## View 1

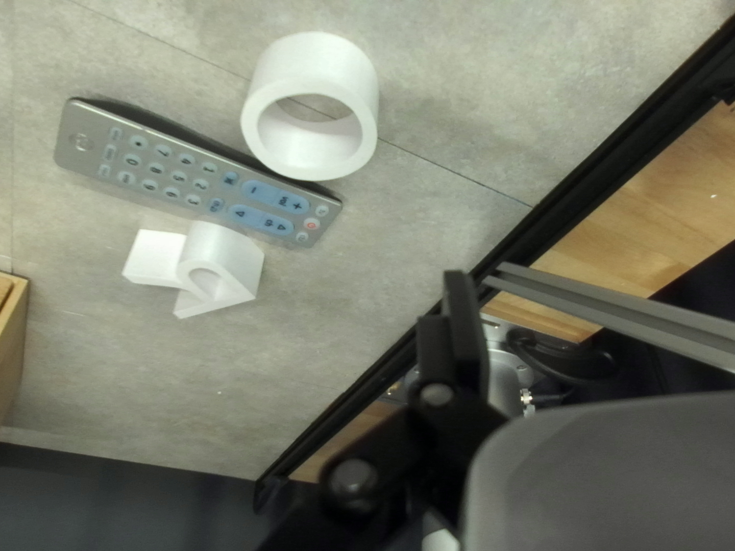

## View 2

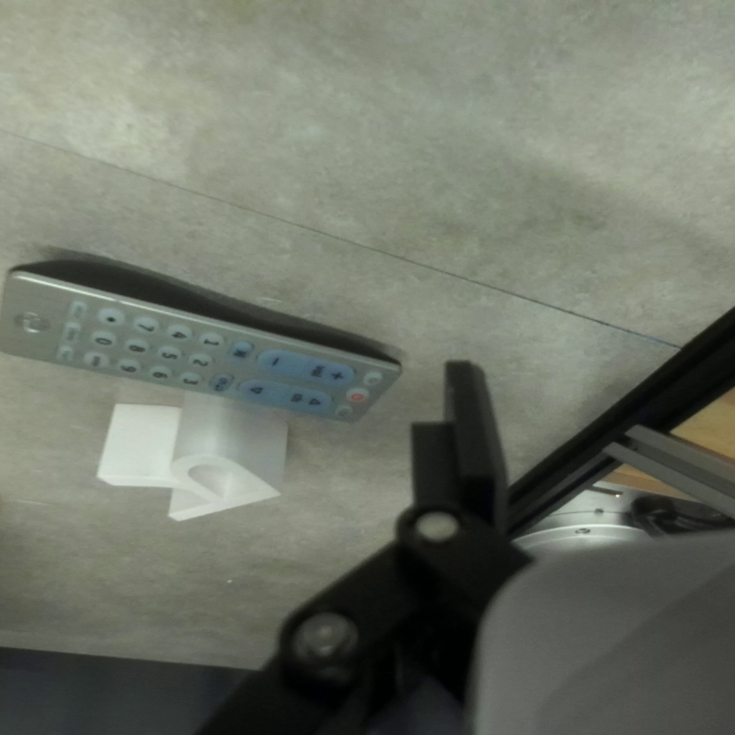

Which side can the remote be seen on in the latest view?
Left
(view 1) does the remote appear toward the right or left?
Left
